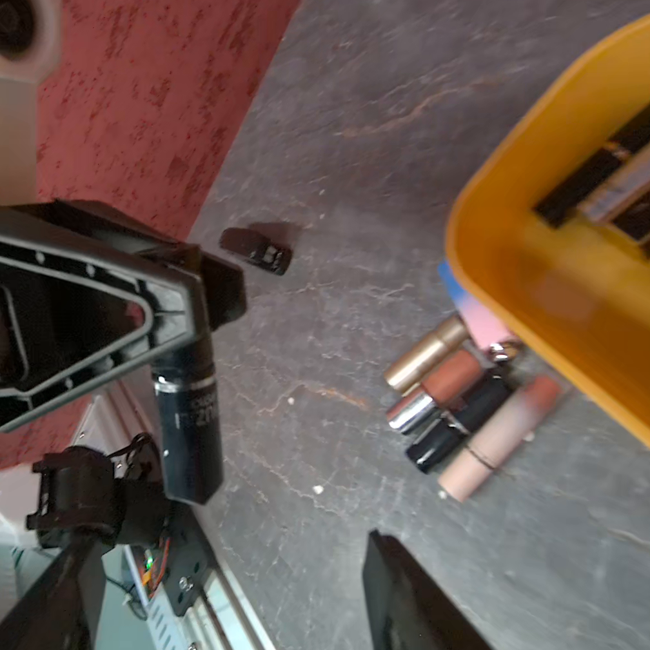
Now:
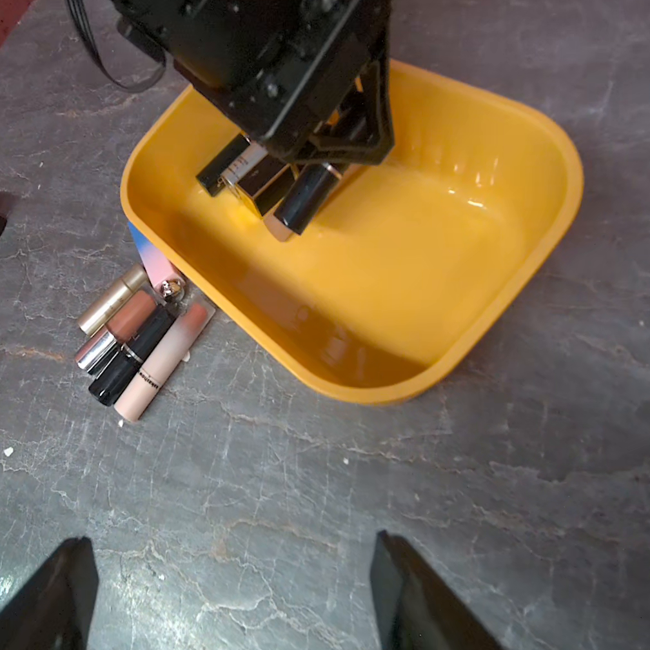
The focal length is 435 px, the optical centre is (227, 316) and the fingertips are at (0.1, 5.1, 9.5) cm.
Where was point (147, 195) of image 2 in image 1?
[474, 244]
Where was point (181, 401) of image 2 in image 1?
[524, 489]
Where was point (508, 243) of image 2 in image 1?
out of view
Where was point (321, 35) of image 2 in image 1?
out of view
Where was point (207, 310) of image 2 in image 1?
[559, 386]
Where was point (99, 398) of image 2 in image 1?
[417, 463]
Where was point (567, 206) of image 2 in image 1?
out of view
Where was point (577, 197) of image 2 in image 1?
out of view
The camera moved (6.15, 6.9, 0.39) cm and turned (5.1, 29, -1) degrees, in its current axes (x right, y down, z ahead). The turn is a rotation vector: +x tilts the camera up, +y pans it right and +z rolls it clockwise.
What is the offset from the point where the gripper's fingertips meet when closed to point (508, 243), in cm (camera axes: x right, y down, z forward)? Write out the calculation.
In image 1: out of view, so can't triangulate
Depth ≈ 24.9 cm
Right of the camera ≈ 16.2 cm
Down from the camera ≈ -3.9 cm
Offset = (right, down, depth) - fingertips = (16.2, -3.9, 24.9) - (0.1, 5.1, 9.5) = (16.1, -9.0, 15.4) cm
Between the fingers? no
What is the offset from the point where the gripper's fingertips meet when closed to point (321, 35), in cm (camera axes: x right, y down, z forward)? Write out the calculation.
In image 1: out of view, so can't triangulate
Depth ≈ 15.7 cm
Right of the camera ≈ 3.4 cm
Down from the camera ≈ -9.5 cm
Offset = (right, down, depth) - fingertips = (3.4, -9.5, 15.7) - (0.1, 5.1, 9.5) = (3.3, -14.6, 6.2) cm
Between the fingers? no
